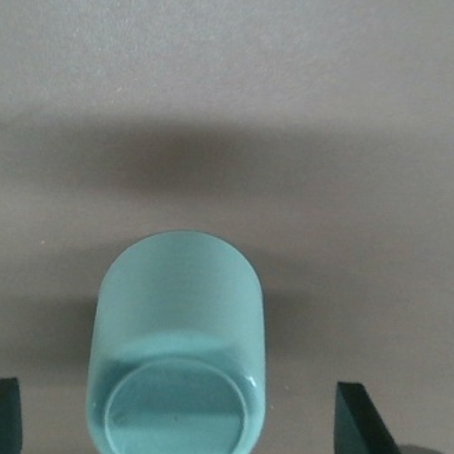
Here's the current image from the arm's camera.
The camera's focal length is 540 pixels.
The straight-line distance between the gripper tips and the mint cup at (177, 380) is 0.9 cm.
